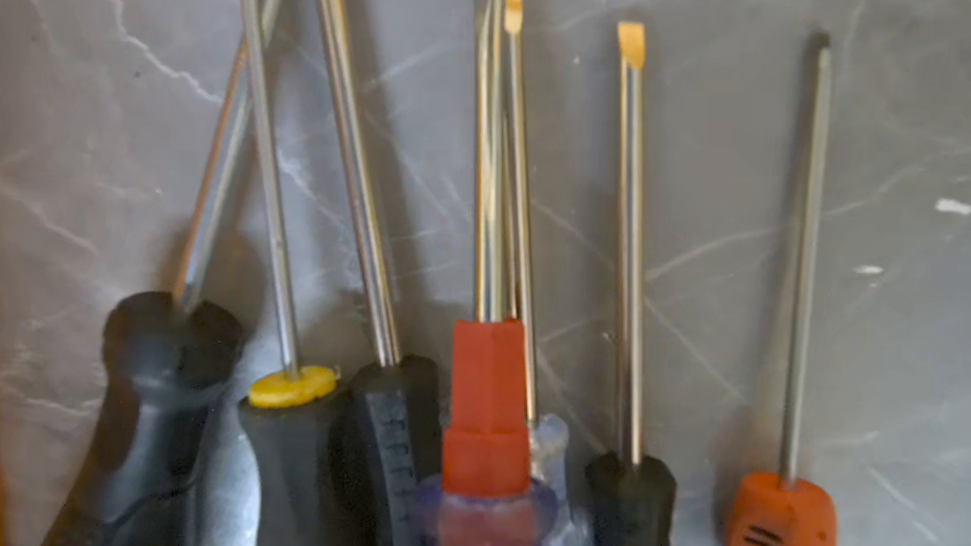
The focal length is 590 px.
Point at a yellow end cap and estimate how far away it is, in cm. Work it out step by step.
Position in the image: (279, 391)
Edges: (249, 397), (337, 379)
Apparent span = √((337 - 249)² + (397 - 379)²) = 90 px
Actual span ≈ 1.4 cm
Depth = focal length × actual span / apparent span = 590 × 1.4 / 90 = 9.2 cm
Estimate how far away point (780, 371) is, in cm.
11.0
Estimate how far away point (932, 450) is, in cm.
11.2
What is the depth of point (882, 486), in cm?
11.3
